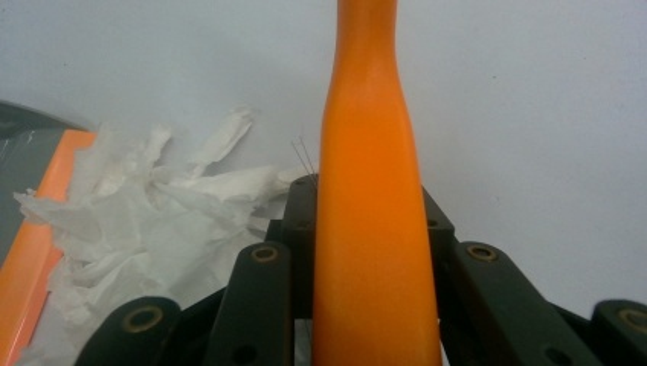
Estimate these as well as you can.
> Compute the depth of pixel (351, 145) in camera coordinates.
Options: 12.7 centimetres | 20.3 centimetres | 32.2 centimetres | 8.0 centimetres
8.0 centimetres
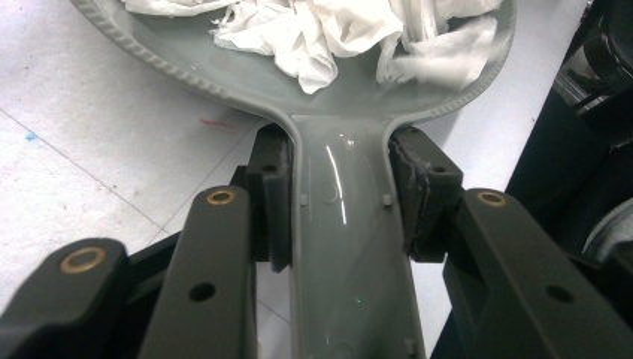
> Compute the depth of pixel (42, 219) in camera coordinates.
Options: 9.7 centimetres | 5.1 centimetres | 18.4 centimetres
9.7 centimetres
